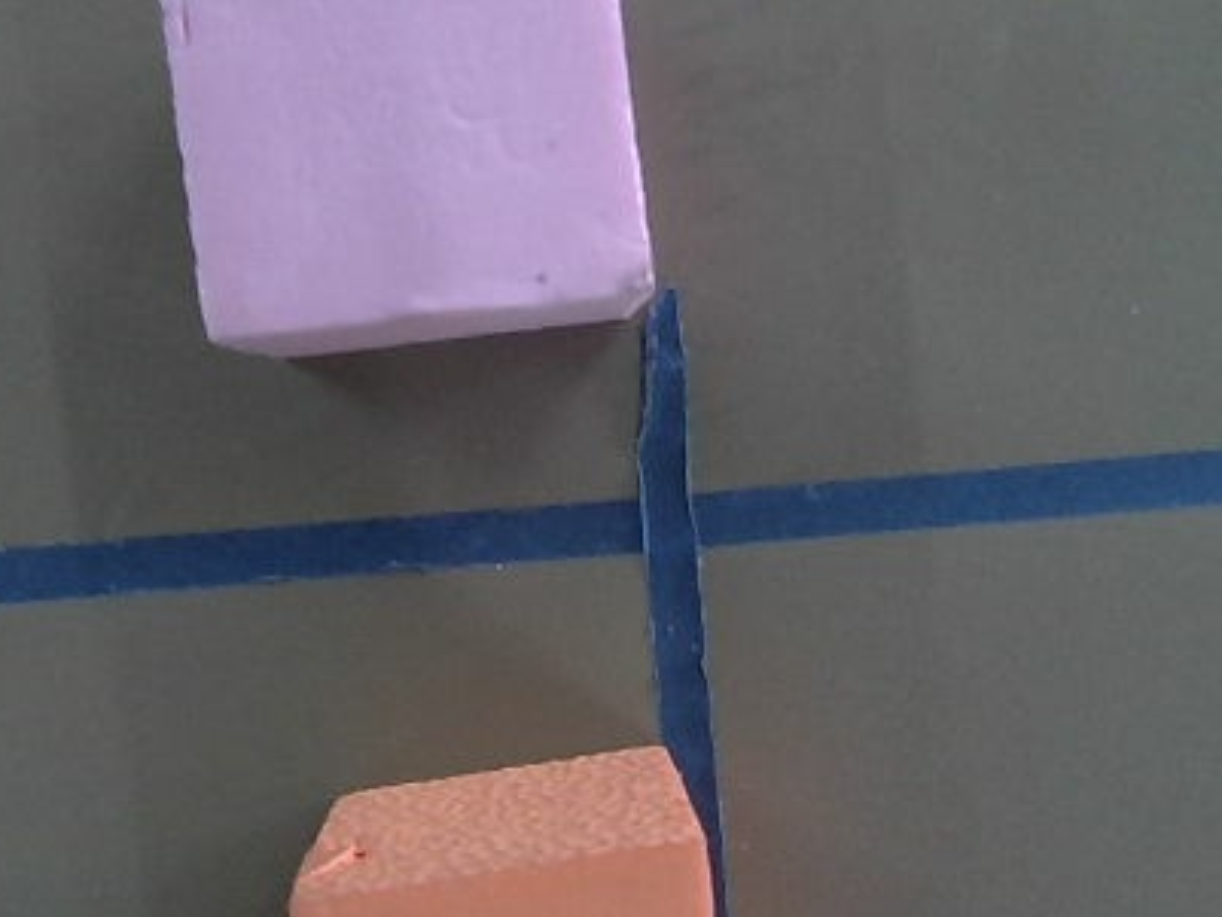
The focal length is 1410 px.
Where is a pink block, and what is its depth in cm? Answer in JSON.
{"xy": [397, 44], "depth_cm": 19.5}
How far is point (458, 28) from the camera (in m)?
0.196
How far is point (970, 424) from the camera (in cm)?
25.5
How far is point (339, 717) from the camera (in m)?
0.253
